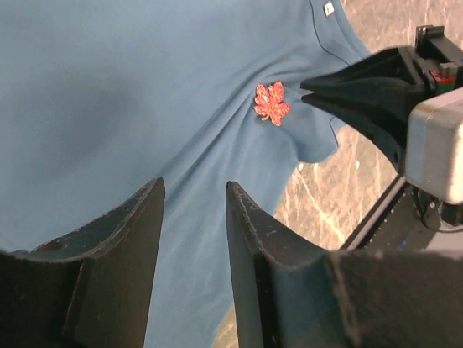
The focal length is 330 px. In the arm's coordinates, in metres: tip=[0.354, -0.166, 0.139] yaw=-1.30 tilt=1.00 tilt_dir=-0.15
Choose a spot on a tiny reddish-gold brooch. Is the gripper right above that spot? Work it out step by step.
Tiny reddish-gold brooch: at (270, 108)
Spot straight below the gripper: (115, 169)
Offset right in the image ≈ 0.152 m
Offset up in the image ≈ 0.057 m
Image right, in the arm's axes = (cos(yaw), sin(yaw)) = (cos(-1.30), sin(-1.30)) = (0.267, -0.964)
Image up, in the arm's axes = (-sin(yaw), cos(yaw)) = (0.964, 0.267)
Move = offset right × image right + offset up × image up = 0.152 × (0.267, -0.964) + 0.057 × (0.964, 0.267) = (0.096, -0.131) m
Target = tip + move = (0.354, -0.166) + (0.096, -0.131) = (0.450, -0.297) m
Length of the move = √(0.096² + (-0.131)²) = 0.162 m
Lined up (within 0.02 m)? 0.162 ≥ 0.02, so no
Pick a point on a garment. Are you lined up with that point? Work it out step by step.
Garment: at (102, 66)
Spot straight below the gripper: (115, 169)
Offset right in the image ≈ -0.011 m
Offset up in the image ≈ 0.077 m
Image right, in the arm's axes = (cos(yaw), sin(yaw)) = (cos(-1.30), sin(-1.30)) = (0.267, -0.964)
Image up, in the arm's axes = (-sin(yaw), cos(yaw)) = (0.964, 0.267)
Move = offset right × image right + offset up × image up = -0.011 × (0.267, -0.964) + 0.077 × (0.964, 0.267) = (0.071, 0.031) m
Target = tip + move = (0.354, -0.166) + (0.071, 0.031) = (0.425, -0.135) m
Length of the move = √(0.071² + 0.031²) = 0.077 m
Lined up (within 0.02 m)? 0.077 ≥ 0.02, so no
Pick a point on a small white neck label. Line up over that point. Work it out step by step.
Small white neck label: at (328, 7)
Spot straight below the gripper: (115, 169)
Offset right in the image ≈ 0.239 m
Offset up in the image ≈ 0.178 m
Image right, in the arm's axes = (cos(yaw), sin(yaw)) = (cos(-1.30), sin(-1.30)) = (0.267, -0.964)
Image up, in the arm's axes = (-sin(yaw), cos(yaw)) = (0.964, 0.267)
Move = offset right × image right + offset up × image up = 0.239 × (0.267, -0.964) + 0.178 × (0.964, 0.267) = (0.235, -0.183) m
Target = tip + move = (0.354, -0.166) + (0.235, -0.183) = (0.589, -0.349) m
Length of the move = √(0.235² + (-0.183)²) = 0.298 m
Lined up before the move (within 0.02 m)? 0.298 ≥ 0.02, so no
